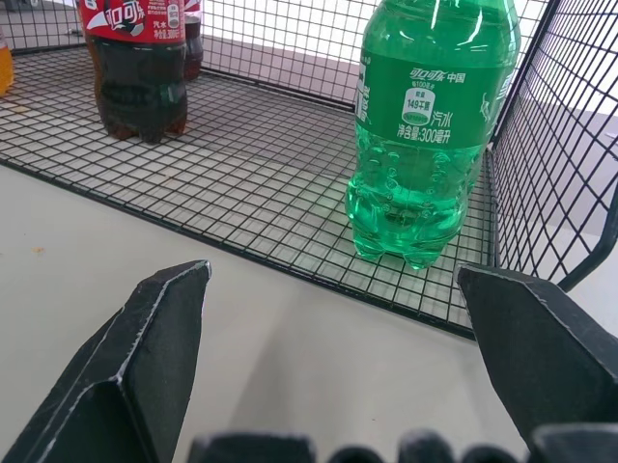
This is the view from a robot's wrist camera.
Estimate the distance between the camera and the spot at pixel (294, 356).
14.8 centimeters
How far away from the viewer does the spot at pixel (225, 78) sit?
43.2 centimeters
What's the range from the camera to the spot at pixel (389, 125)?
16.2 centimeters
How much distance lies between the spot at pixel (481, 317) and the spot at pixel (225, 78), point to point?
41.2 centimeters
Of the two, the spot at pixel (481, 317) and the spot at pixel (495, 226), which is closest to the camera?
The spot at pixel (481, 317)
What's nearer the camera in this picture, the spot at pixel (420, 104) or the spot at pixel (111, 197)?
The spot at pixel (420, 104)
